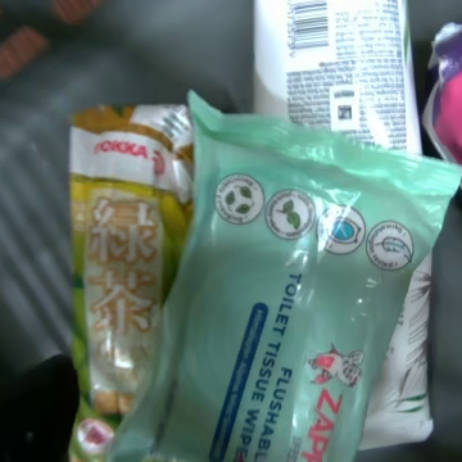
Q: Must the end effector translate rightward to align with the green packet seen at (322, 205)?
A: yes
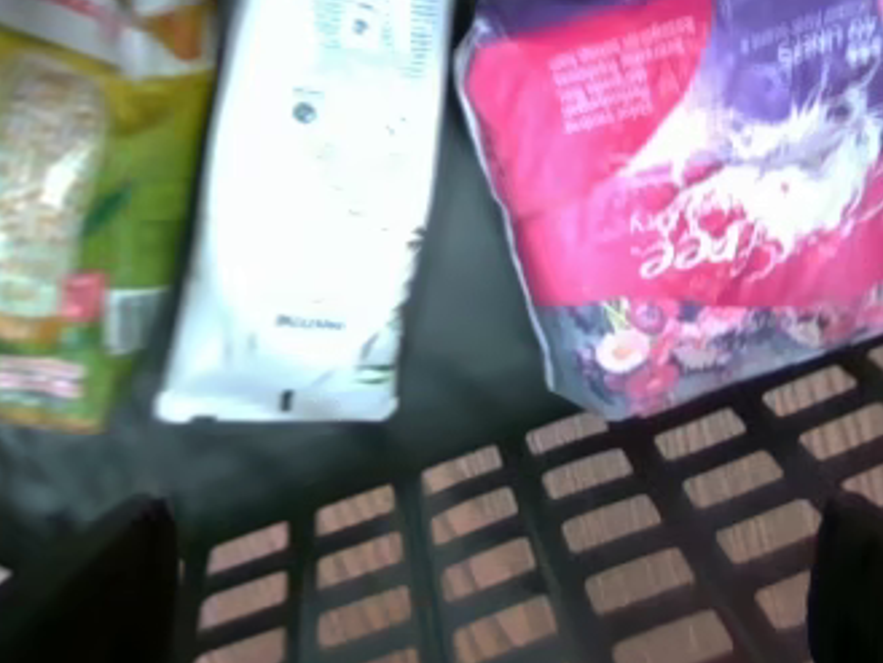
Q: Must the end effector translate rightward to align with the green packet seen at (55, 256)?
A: no
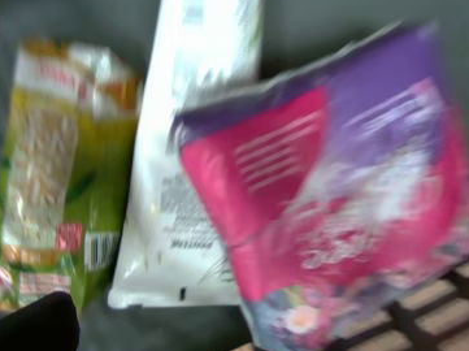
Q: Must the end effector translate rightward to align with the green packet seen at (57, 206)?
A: no
